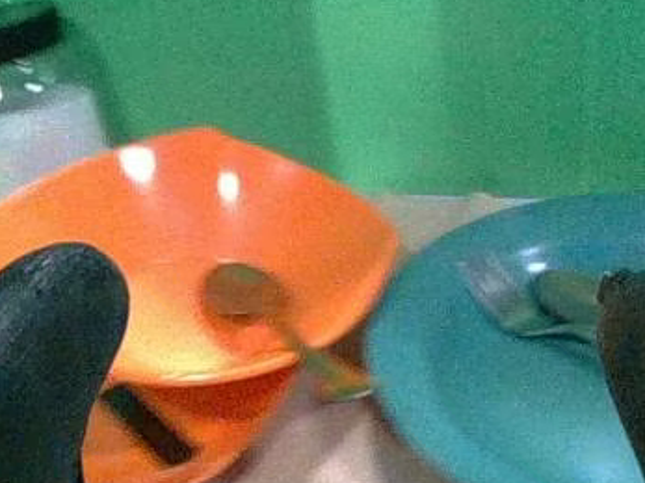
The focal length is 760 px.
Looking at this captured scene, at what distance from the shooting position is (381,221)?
360 mm

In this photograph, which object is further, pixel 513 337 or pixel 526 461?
pixel 513 337

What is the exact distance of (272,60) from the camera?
0.493 metres

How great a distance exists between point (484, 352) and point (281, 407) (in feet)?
0.301

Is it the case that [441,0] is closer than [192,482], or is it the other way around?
[192,482]

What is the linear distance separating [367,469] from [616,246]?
18.0cm

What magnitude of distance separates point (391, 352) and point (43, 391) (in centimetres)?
24.7

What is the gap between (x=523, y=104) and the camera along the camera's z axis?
17.59 inches

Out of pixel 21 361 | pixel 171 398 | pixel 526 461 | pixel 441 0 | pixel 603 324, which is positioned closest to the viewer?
pixel 21 361

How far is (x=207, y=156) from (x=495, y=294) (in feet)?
0.553

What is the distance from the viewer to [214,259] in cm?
40.4

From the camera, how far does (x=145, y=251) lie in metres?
0.393

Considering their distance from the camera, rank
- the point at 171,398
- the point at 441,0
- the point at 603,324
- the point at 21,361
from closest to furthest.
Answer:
the point at 21,361 < the point at 603,324 < the point at 171,398 < the point at 441,0

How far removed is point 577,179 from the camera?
45.7cm

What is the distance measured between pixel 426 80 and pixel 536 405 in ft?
0.736

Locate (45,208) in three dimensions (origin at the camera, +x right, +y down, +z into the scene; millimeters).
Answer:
(-133, -15, 360)

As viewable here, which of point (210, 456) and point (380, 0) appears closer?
point (210, 456)

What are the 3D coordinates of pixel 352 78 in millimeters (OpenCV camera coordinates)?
(18, -102, 479)

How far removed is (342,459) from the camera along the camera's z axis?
304 millimetres

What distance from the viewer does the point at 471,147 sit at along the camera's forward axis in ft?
1.551

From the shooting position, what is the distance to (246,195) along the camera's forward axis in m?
0.410

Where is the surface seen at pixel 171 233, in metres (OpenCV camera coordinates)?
(-0.080, -0.004, 0.402)

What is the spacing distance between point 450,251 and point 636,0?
0.545ft
